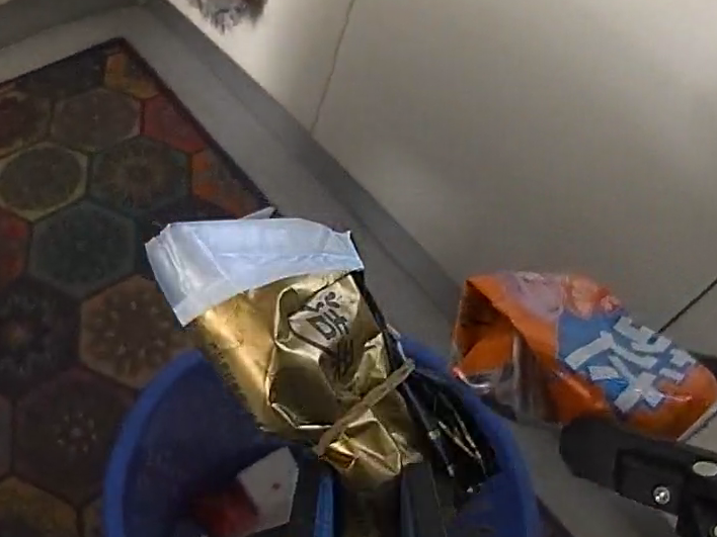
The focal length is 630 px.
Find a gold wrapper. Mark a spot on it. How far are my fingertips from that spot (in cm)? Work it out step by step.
Where the fingertips would meet: pixel (356, 494), depth ~ 13.1 cm
Gold wrapper: pixel (302, 349), depth ~ 12.0 cm
Ahead = object depth - fingertip depth = 12.0 - 13.1 = -1.1 cm
Right of the fingertips ~ -1.0 cm
Down from the fingertips ~ -3.1 cm
Straight-line distance = sqrt(ahead**2 + right**2 + down**2) = sqrt((-1.1)**2 + (-1.0)**2 + (-3.1)**2) = 3.4 cm
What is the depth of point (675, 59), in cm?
36.0
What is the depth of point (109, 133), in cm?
79.5
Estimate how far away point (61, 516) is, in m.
0.543
